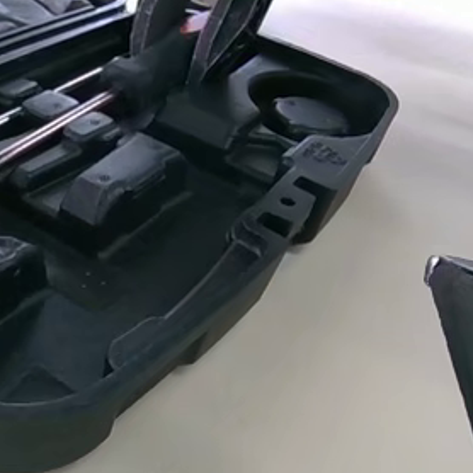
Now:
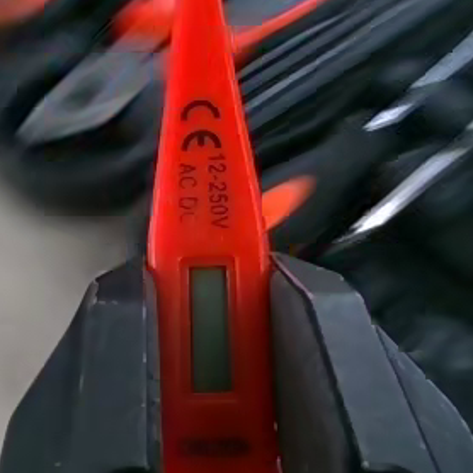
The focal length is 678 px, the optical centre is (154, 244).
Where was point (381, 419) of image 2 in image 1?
on the gripper
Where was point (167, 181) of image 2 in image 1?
moved
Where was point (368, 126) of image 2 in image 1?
out of view
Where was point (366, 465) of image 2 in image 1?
on the gripper
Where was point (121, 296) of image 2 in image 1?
on the gripper
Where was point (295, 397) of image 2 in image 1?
on the gripper
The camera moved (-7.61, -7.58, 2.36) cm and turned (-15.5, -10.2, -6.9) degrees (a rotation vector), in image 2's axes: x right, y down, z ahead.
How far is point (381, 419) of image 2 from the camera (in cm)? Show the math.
Same point in image 1: it moves with the camera, so can't triangulate
Estimated depth ≈ 6.3 cm
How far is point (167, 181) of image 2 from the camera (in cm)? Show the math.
Same point in image 1: it moved, so can't triangulate
Estimated depth ≈ 9.4 cm
